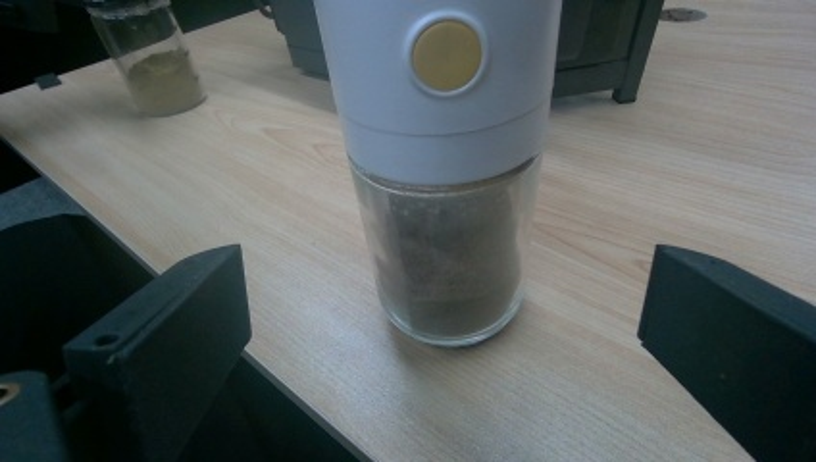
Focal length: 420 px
Operator: Which is nearer in depth, the round yellow button or the shaker located at (x=133, y=24)? Reply in plain English.
Robot: Between the shaker located at (x=133, y=24) and the round yellow button, the nearer to the camera turns out to be the round yellow button.
Operator: To pick up the round yellow button, how wide is it across? Reply in plain English.
Robot: The round yellow button has a width of 1.4cm.
